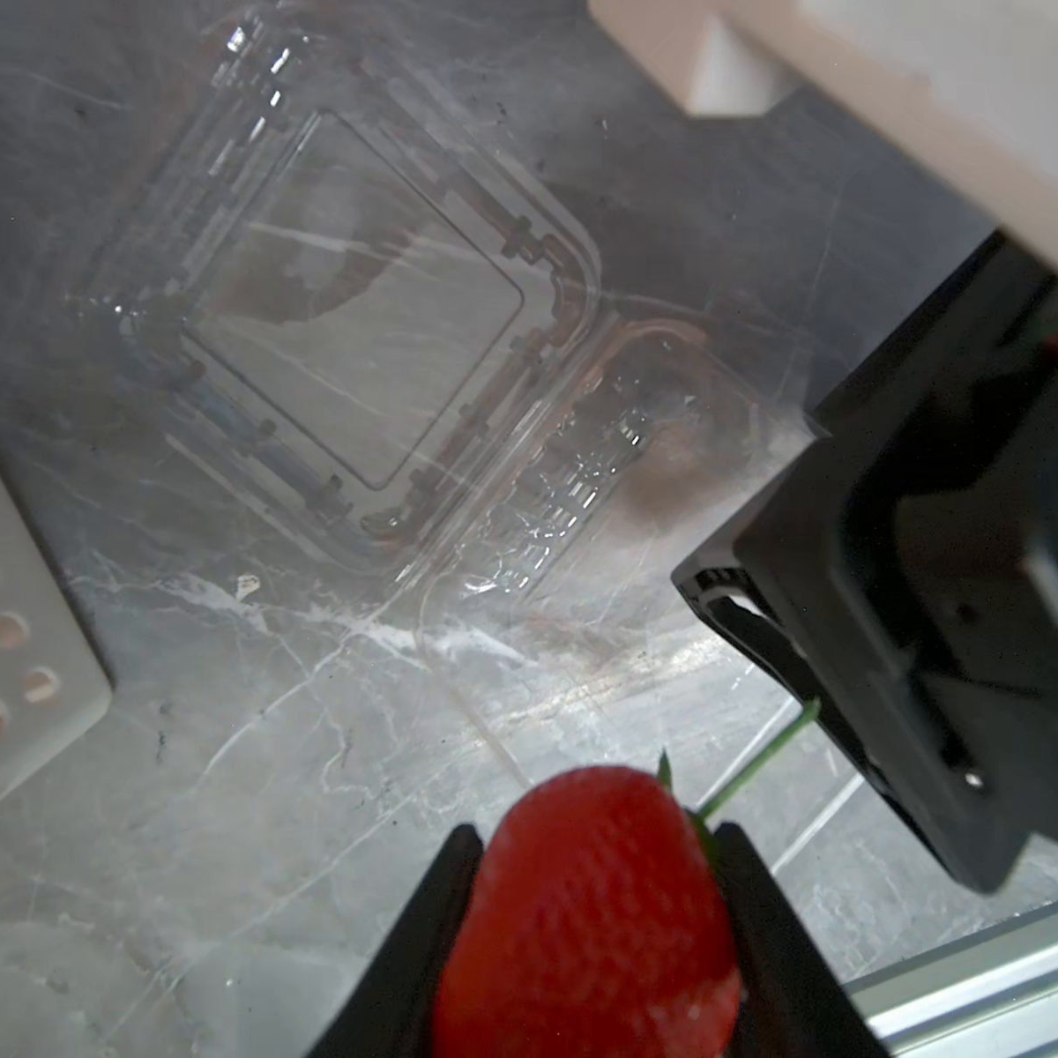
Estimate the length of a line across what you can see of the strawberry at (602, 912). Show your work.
Physical size ≈ 3.2 cm
Endpoints: (467, 912), (726, 912)
Size in the image = 726 − 467 = 259 px
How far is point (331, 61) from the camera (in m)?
0.148
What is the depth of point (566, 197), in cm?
15.8
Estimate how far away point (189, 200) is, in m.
0.150
